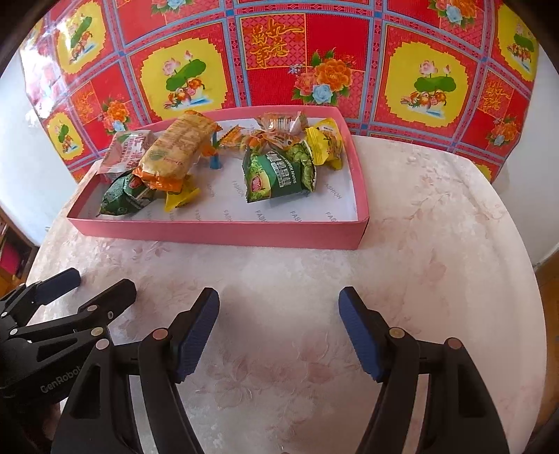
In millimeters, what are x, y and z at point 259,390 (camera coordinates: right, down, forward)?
(-11, 86, 94)

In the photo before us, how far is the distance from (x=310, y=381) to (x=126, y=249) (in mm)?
174

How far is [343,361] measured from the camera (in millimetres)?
101

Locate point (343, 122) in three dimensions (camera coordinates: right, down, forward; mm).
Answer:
(63, -111, 186)

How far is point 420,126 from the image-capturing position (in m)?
0.21

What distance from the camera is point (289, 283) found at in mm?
131

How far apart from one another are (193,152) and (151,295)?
0.395ft

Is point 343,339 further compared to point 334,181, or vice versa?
point 334,181

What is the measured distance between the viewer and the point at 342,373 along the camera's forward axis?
97 millimetres

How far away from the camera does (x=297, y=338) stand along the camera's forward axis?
0.11m

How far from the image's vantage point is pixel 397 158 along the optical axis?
0.20m

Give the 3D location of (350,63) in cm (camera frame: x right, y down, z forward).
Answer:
(7.5, -18.2, 16.6)

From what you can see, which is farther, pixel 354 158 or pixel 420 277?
pixel 354 158

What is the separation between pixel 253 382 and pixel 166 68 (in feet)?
1.03

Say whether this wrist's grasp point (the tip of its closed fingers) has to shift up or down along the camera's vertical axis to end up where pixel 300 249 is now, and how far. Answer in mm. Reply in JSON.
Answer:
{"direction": "up", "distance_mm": 26}

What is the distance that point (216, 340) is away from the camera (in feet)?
0.37

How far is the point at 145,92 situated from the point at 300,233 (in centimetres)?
27.3

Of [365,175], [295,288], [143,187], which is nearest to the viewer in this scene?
[295,288]

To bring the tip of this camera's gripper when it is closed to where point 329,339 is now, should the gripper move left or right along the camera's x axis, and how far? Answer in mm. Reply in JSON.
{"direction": "right", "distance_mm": 27}

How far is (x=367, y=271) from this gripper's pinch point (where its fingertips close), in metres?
0.06

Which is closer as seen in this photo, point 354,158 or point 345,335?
point 345,335

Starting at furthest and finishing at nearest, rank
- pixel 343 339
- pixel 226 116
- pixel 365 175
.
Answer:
pixel 226 116 → pixel 365 175 → pixel 343 339

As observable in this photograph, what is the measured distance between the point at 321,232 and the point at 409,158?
16.6 centimetres

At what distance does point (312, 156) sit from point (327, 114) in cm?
10.3

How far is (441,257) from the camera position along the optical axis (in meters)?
0.13

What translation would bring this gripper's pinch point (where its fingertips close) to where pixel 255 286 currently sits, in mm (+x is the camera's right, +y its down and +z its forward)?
(-16, -4, 2)

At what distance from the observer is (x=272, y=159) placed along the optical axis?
5.77 inches
